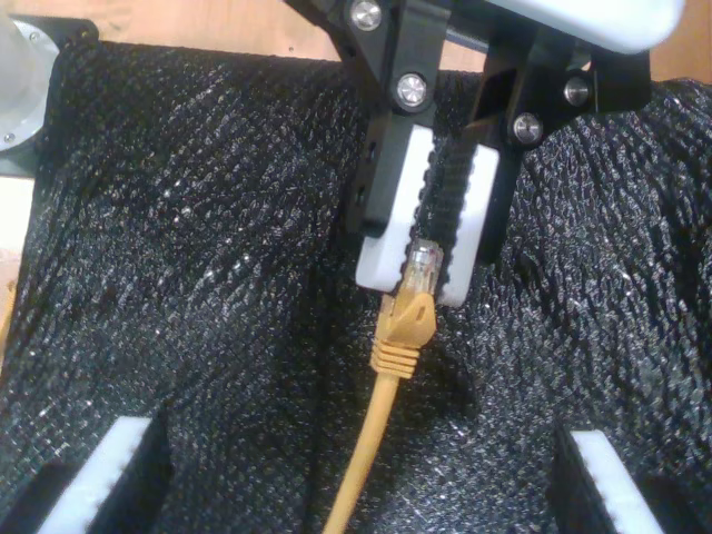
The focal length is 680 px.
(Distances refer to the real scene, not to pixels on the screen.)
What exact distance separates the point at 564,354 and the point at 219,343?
0.235 metres

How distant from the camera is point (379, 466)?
0.449 m

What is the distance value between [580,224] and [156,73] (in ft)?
1.066

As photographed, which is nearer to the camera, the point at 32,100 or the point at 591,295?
the point at 591,295

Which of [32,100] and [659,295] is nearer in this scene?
[659,295]

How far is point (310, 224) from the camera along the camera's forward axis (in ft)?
1.570

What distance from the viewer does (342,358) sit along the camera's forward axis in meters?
0.462

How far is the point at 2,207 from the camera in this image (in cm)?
55.7

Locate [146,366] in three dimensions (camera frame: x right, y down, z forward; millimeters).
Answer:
(-149, 70, 465)

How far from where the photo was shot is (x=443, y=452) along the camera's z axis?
0.452 m

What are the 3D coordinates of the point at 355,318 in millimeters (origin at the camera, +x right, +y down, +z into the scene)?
(-6, 38, 467)

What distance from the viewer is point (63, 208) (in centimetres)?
48.4

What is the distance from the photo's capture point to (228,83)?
499 mm

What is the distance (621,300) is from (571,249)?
0.048m

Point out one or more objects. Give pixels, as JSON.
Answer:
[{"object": "cable", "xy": [373, 435]}]

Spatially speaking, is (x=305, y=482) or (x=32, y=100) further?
(x=32, y=100)

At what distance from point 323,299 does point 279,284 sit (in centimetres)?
3.2

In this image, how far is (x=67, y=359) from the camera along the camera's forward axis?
468 millimetres
